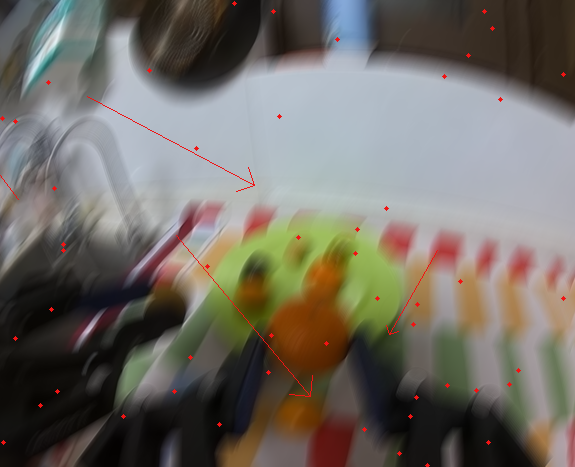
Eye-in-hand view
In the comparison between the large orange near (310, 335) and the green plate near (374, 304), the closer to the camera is the large orange.
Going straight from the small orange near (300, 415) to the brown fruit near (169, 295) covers 4.9 inches.
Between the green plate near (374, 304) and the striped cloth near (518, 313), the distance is 7.7 inches.
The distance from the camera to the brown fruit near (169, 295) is 5.5 inches.
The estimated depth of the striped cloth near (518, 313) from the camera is 8.4 inches.
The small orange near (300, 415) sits 6.1 inches from the camera.
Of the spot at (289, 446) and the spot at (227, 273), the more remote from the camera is the spot at (227, 273).
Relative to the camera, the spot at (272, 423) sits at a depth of 6.7 inches.
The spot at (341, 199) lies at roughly 14.6 inches from the camera.
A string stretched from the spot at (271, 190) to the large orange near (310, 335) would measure 12.6 inches.
